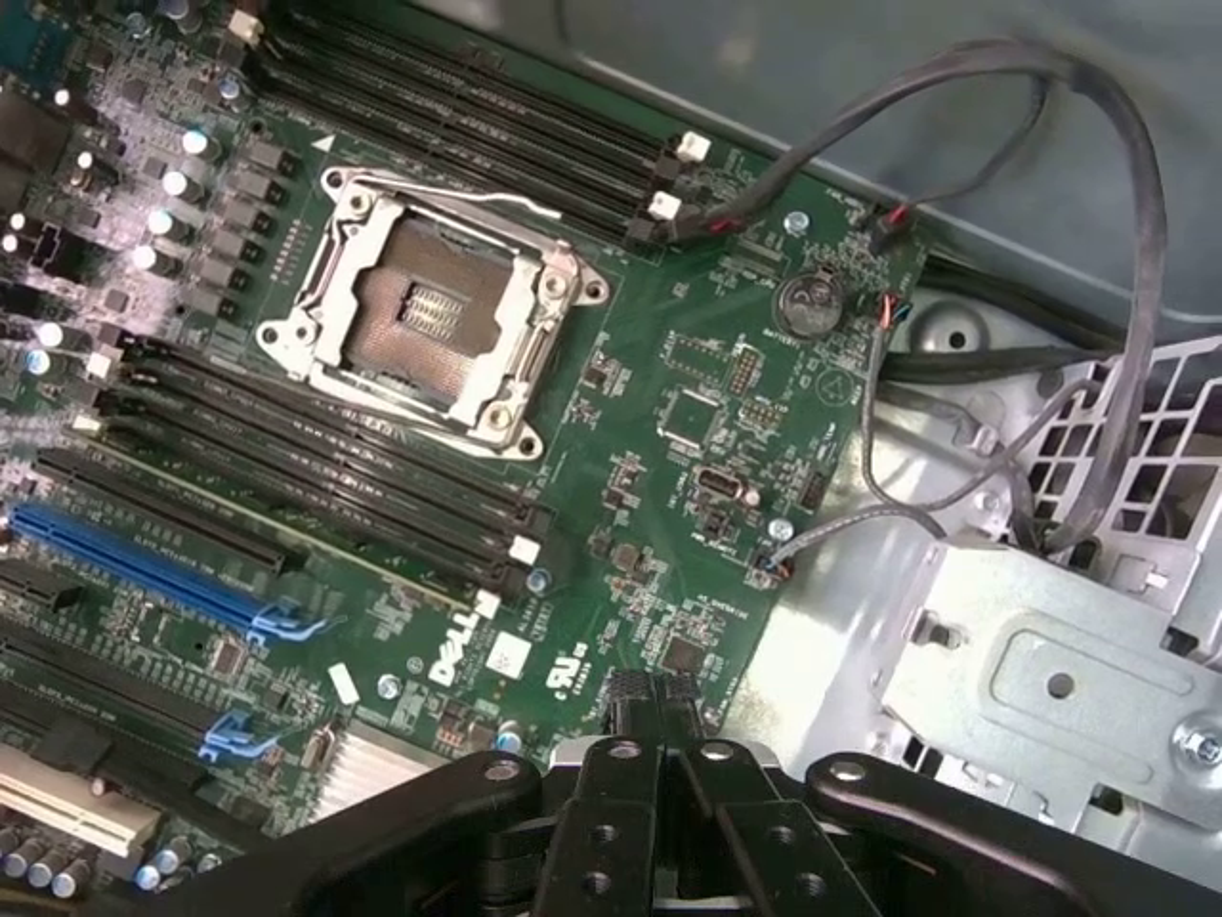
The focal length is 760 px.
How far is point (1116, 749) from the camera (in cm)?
16.9
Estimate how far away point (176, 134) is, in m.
0.25
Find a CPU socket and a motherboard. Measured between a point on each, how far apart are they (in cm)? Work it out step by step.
CPU socket: pixel (430, 306), depth ≈ 24.8 cm
Motherboard: pixel (392, 444), depth ≈ 24.7 cm
Gap in the image plane ≈ 4.7 cm
Depth gap = 24.8 - 24.7 = 0.1 cm
Distance = √(gap in the image plane² + depth gap²) = √(4.7² + 0.1²) = 4.7 cm
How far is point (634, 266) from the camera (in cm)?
24.9
